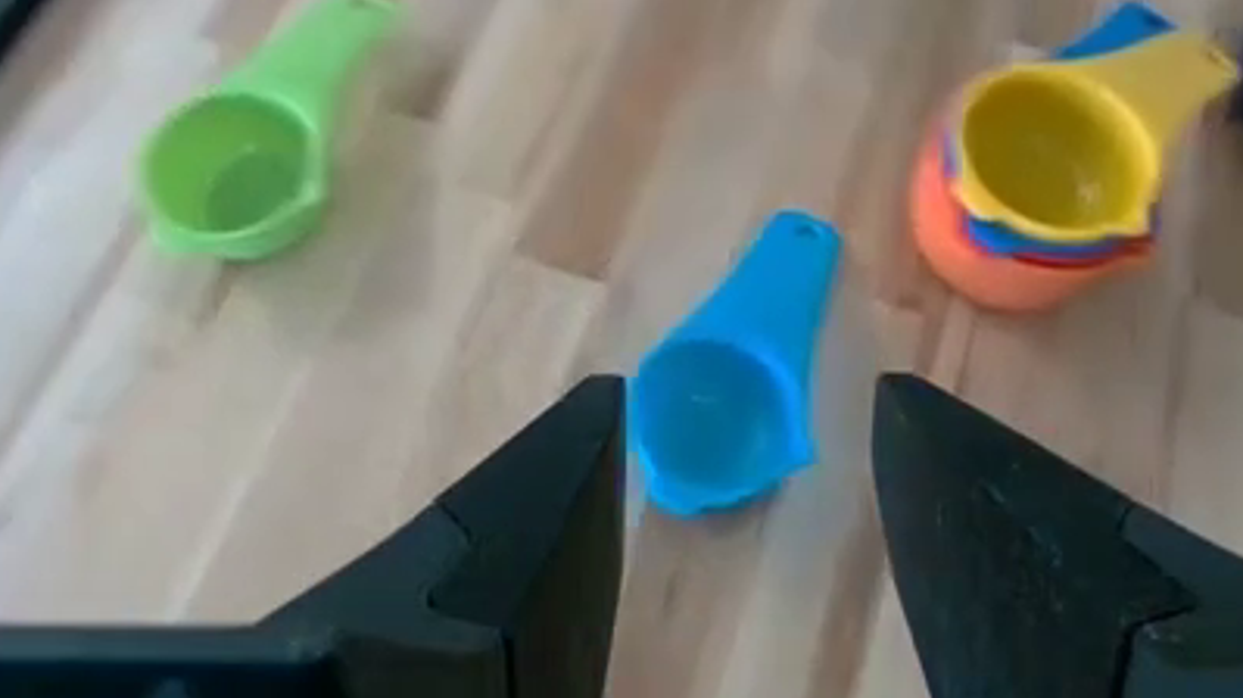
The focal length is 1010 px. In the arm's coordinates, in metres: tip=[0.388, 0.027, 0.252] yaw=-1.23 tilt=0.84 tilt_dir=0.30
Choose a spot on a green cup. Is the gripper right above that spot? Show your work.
Green cup: pixel (238, 151)
Spot straight below the gripper: (676, 670)
Error right in the image: about -0.176 m
Error up in the image: about 0.193 m
Image right, in the arm's axes = (cos(yaw), sin(yaw)) = (cos(-1.23), sin(-1.23)) = (0.334, -0.942)
Image up, in the arm's axes = (-sin(yaw), cos(yaw)) = (0.942, 0.334)
Move = error right * image right + error up * image up = -0.176 * (0.334, -0.942) + 0.193 * (0.942, 0.334) = (0.123, 0.230) m
New position = tip + move = (0.388, 0.027) + (0.123, 0.230) = (0.511, 0.257) m
Length of the move = sqrt(0.123^2 + 0.230^2) = 0.261 m
Lined up (within 0.02 m)? 0.261 >= 0.02, so no
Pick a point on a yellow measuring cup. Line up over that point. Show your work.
Yellow measuring cup: pixel (1070, 126)
Spot straight below the gripper: (676, 670)
Error right in the image: about 0.152 m
Error up in the image: about 0.189 m
Image right, in the arm's axes = (cos(yaw), sin(yaw)) = (cos(-1.23), sin(-1.23)) = (0.334, -0.942)
Image up, in the arm's axes = (-sin(yaw), cos(yaw)) = (0.942, 0.334)
Move = error right * image right + error up * image up = 0.152 * (0.334, -0.942) + 0.189 * (0.942, 0.334) = (0.229, -0.080) m
New position = tip + move = (0.388, 0.027) + (0.229, -0.080) = (0.617, -0.053) m
Length of the move = sqrt(0.229^2 + (-0.080)^2) = 0.243 m
Lined up before the move (within 0.02 m)? 0.243 >= 0.02, so no
